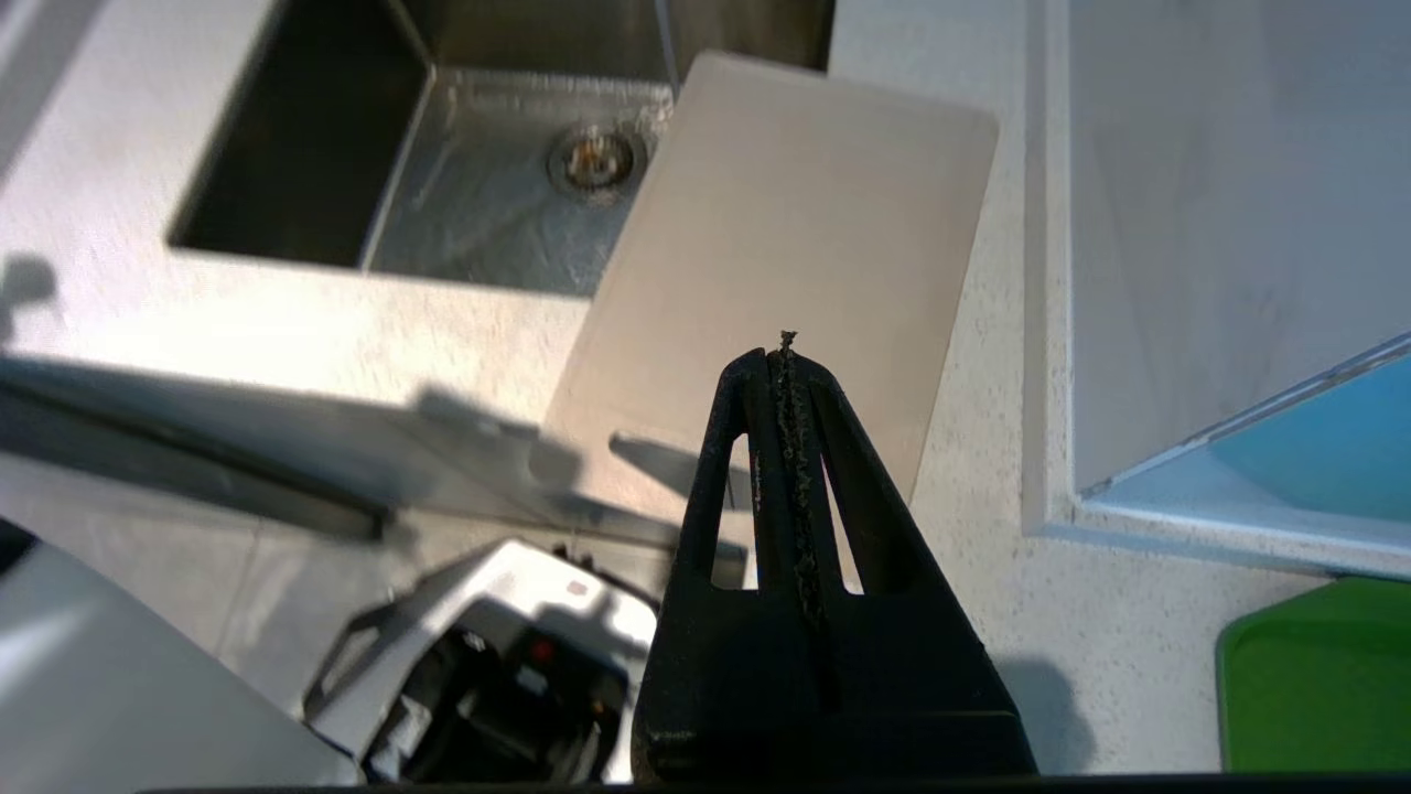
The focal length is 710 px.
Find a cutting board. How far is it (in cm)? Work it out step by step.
Pixel: (800, 227)
Edges: (609, 264), (947, 345)
Size in pixels = √((947 − 609)² + (345 − 264)²) = 348 px
Real size ≈ 25.9 cm
Distance from the camera = focal length × real size / size in pixels = 710 × 25.9 / 348 = 52.8 cm
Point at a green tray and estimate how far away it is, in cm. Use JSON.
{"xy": [1310, 654], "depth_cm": 43.2}
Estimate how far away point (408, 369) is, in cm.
53.1
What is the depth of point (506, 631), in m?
1.070
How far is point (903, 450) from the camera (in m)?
0.485
